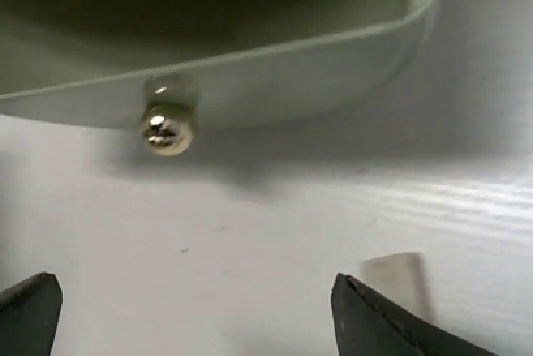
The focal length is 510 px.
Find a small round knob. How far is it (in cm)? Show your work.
Pixel: (168, 131)
Edge pixels: (141, 129), (193, 129)
Apparent size = 193 - 141 = 52 px
True size ≈ 2.1 cm
Distance = focal length * true size / apparent size = 510 * 2.1 / 52 = 20.6 cm
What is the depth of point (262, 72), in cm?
15.3
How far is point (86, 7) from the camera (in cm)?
26.1
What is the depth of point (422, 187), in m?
0.200
